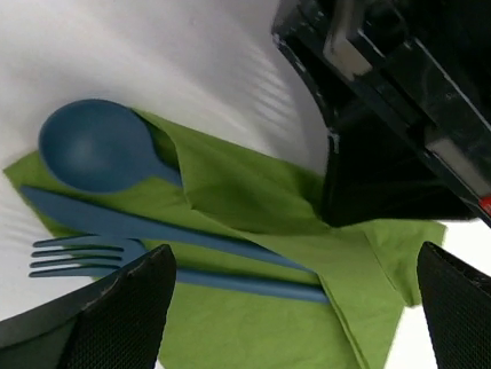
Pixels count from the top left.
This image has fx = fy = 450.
**For someone behind the camera facing the same way, is the knife at x=82, y=217 on their right-hand side?**
no

**To hide the knife at x=82, y=217, which half of the photo should you cover, the left or right?**
left

